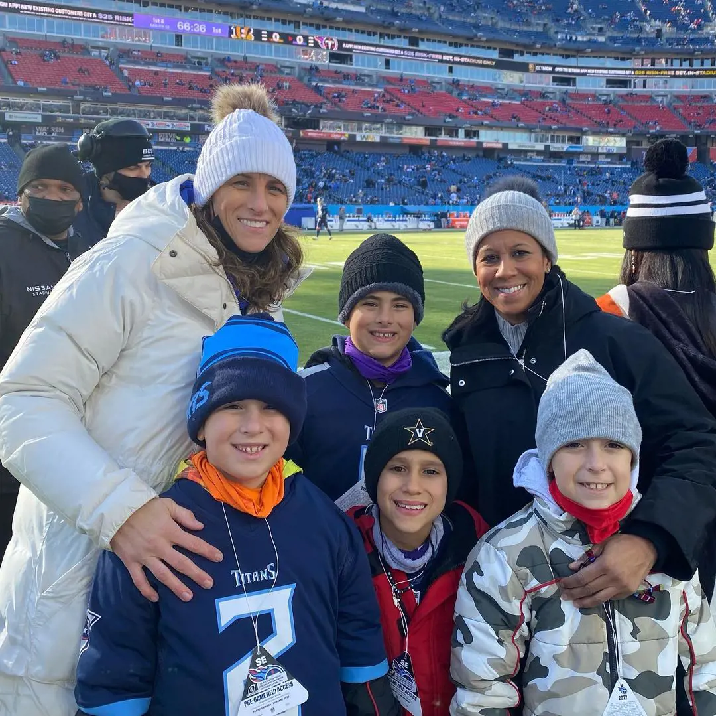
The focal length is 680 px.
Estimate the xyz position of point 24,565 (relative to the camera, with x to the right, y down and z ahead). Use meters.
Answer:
(-0.97, 0.60, 1.99)

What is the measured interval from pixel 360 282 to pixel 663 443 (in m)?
1.31

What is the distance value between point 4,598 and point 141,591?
0.49 metres

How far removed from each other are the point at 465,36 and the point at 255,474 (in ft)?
257

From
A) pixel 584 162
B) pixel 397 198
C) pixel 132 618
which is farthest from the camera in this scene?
pixel 584 162

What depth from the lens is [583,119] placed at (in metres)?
73.0

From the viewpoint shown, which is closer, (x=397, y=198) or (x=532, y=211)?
(x=532, y=211)

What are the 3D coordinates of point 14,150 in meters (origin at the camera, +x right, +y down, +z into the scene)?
(-22.45, -13.58, 44.50)

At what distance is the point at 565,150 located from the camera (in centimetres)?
7162

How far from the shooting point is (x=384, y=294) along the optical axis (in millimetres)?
2824

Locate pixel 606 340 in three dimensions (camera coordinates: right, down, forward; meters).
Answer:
(0.92, -0.07, 2.52)

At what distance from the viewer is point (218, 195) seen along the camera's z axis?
234 centimetres

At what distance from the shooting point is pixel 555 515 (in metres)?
2.18

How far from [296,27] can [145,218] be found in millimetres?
69765

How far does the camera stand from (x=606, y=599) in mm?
2062

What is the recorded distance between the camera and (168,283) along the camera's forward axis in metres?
2.08

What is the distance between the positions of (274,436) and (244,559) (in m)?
0.37

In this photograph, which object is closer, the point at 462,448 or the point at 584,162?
the point at 462,448

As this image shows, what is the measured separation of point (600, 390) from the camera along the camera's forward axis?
7.23ft

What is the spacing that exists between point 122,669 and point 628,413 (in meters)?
1.70

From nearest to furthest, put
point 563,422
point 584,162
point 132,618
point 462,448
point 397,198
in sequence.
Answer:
point 132,618 < point 563,422 < point 462,448 < point 397,198 < point 584,162

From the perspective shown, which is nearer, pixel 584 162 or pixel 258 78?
pixel 258 78

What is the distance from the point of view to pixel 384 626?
231cm
